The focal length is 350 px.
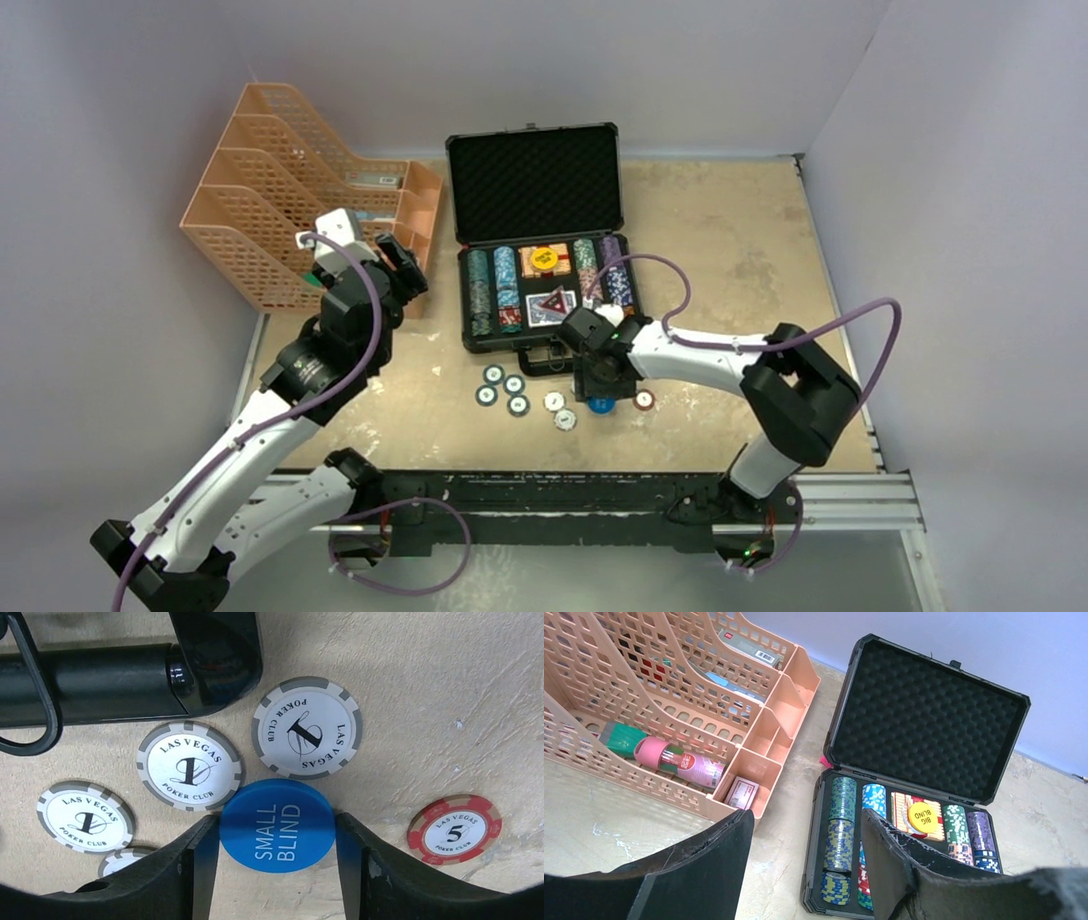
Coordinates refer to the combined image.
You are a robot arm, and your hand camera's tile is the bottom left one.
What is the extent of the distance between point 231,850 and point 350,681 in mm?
84

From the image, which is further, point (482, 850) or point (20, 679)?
point (482, 850)

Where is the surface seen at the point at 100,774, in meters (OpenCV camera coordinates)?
(-0.068, 0.003, 0.140)

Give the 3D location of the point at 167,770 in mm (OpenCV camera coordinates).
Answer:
(-40, 2, 136)

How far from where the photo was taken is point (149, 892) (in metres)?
0.07

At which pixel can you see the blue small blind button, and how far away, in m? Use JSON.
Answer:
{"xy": [276, 822], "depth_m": 0.142}

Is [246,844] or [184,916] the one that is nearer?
[184,916]

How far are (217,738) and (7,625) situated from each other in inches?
2.56

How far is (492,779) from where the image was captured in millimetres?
137

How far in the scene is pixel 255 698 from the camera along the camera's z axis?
0.12 metres

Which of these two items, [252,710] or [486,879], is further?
[486,879]

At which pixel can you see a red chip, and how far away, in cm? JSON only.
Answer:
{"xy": [453, 828], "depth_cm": 14.7}

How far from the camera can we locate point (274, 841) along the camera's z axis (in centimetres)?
14.6

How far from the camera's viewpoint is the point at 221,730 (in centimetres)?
12.9

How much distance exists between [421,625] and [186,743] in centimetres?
8.7

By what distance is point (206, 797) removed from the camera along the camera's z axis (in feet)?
0.46

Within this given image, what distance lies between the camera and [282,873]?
0.17m

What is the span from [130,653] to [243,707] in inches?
1.62

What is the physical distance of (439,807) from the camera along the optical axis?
0.14m
